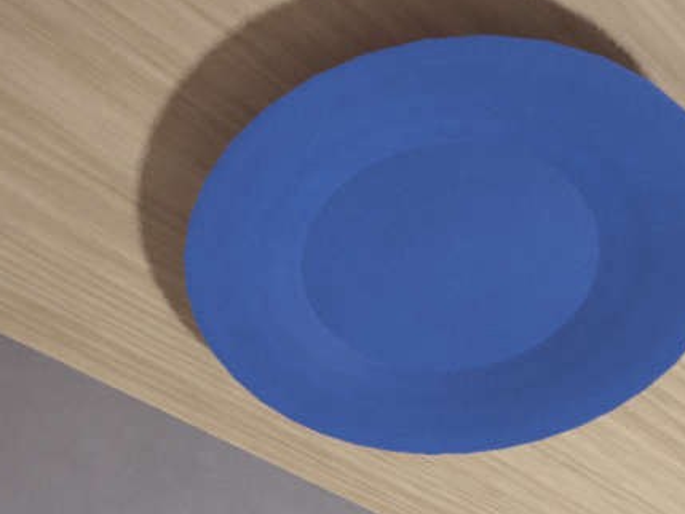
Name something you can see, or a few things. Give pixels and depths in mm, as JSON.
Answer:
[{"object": "plate", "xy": [460, 245], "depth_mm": 317}]

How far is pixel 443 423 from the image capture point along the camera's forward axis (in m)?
0.379

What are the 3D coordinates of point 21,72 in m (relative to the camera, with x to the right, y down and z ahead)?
(-0.121, -0.069, 0.278)

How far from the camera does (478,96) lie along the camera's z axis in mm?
265

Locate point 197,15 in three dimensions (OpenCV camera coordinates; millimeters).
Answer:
(-51, -85, 262)

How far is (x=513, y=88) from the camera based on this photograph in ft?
0.855

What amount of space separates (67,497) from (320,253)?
19.76 inches

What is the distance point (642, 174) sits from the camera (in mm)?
283

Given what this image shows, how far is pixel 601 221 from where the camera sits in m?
0.306

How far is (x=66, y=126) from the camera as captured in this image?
0.956ft

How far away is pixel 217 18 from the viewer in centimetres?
26.3

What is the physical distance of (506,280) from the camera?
32.9 cm
